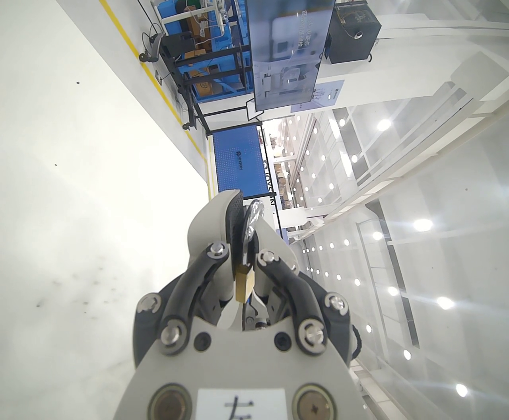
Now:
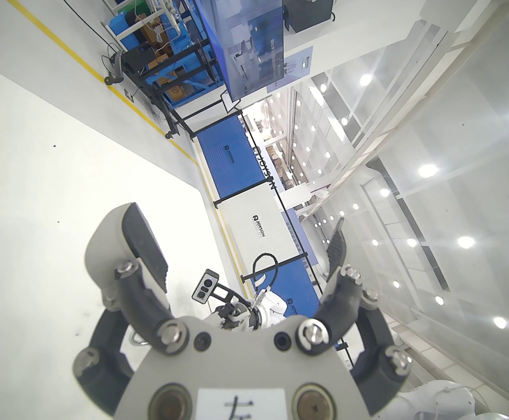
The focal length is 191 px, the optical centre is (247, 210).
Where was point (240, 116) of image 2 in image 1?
[259, 127]
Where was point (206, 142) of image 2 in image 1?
[220, 143]
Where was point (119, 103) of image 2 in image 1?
[147, 82]
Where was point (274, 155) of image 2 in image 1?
[279, 173]
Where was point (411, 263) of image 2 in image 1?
[388, 311]
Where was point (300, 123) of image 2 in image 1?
[312, 149]
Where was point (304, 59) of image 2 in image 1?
[333, 90]
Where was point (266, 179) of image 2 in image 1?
[268, 194]
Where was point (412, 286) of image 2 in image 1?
[383, 335]
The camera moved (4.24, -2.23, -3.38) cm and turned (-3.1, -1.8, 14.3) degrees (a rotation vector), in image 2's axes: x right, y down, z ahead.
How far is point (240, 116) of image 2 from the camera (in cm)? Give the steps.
Match in image 1: (259, 127)
Lens distortion: small
Corrected for the turn = (259, 127) rotated by (3.1, 1.8, -14.3) degrees = (243, 113)
Parallax in x = 243 − 240 = 3 px, too small to triangulate
Depth ≈ 365.8 cm
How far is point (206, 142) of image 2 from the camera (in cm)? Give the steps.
Match in image 1: (220, 143)
Lens distortion: small
Corrected for the turn = (220, 143) rotated by (3.1, 1.8, -14.3) degrees = (208, 140)
Parallax in x = 208 − 206 = 2 px, too small to triangulate
Depth ≈ 353.3 cm
